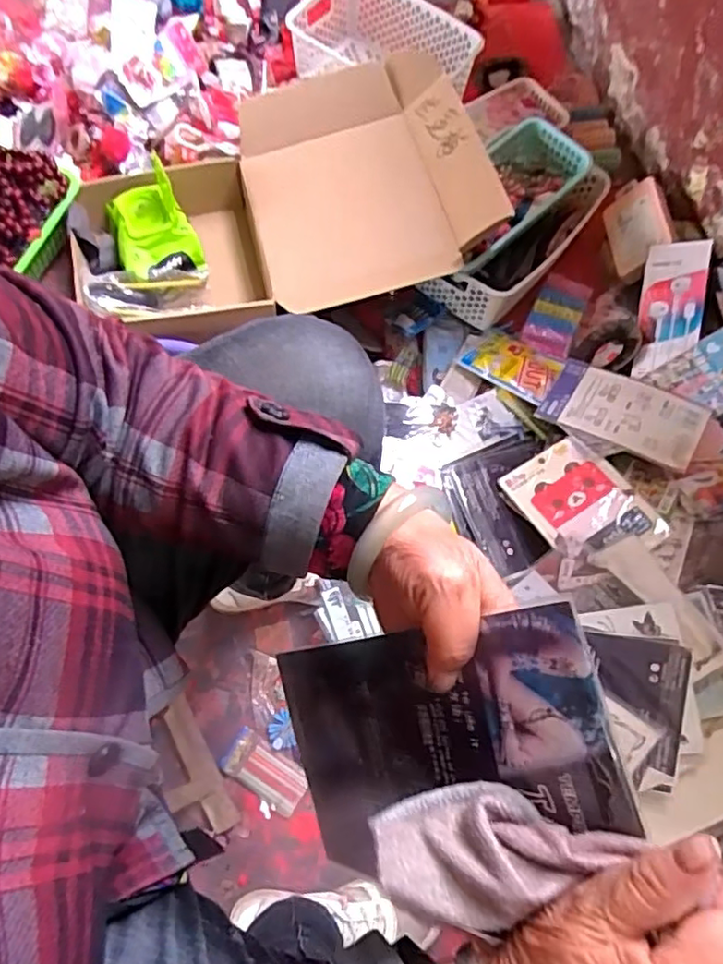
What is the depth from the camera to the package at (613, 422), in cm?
80.0
